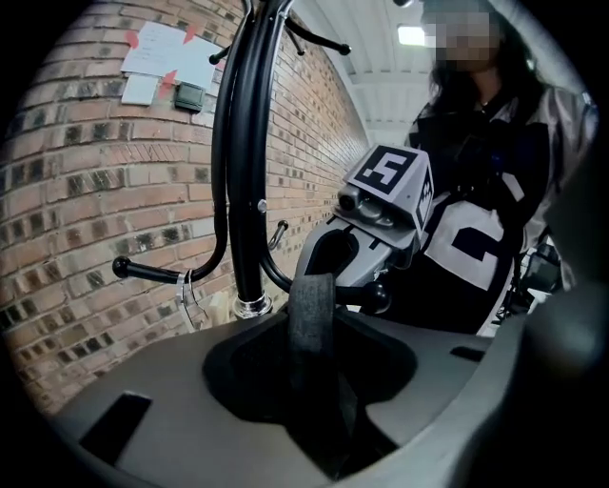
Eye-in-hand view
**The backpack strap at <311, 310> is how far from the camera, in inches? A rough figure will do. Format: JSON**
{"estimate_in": 4}

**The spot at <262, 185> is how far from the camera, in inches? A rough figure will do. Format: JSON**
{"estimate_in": 5}

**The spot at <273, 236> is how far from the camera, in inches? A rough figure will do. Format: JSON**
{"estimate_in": 9}

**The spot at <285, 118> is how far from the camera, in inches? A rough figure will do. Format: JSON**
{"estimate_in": 23}

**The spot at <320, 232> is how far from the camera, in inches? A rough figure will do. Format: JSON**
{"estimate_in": 7}

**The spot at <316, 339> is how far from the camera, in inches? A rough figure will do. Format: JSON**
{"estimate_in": 3}

